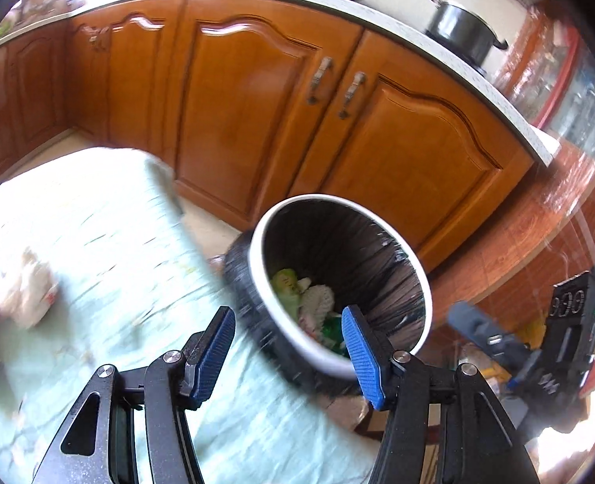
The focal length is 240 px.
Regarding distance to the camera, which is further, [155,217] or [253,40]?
[253,40]

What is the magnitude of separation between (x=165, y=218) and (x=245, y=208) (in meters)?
0.509

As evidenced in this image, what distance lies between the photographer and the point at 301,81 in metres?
0.427

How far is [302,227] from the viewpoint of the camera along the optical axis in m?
0.292

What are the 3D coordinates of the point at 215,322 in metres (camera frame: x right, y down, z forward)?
(-0.036, 0.035, 0.098)

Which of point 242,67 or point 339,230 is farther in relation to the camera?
point 242,67

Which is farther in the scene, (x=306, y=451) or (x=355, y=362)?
(x=306, y=451)

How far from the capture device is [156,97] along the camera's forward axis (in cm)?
55.1

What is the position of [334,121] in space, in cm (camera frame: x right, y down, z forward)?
(8.1, -25.5, 46.5)

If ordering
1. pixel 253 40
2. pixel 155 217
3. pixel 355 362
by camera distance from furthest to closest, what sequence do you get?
1. pixel 253 40
2. pixel 155 217
3. pixel 355 362

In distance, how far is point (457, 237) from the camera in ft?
1.695

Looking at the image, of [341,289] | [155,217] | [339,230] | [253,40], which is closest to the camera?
[155,217]

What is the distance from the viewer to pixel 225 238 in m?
0.769

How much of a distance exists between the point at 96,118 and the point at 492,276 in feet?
4.916

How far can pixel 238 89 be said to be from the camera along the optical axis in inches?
18.82

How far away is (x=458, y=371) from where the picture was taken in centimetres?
6.4

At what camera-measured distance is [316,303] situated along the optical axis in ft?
1.115

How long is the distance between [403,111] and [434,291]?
1.735 feet

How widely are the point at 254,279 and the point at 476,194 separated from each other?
52.9 cm

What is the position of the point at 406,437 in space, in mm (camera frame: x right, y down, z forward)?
(28, 48, 41)

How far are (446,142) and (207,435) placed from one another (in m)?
0.574

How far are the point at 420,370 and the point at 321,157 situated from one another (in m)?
0.525

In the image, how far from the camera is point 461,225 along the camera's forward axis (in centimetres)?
49.3
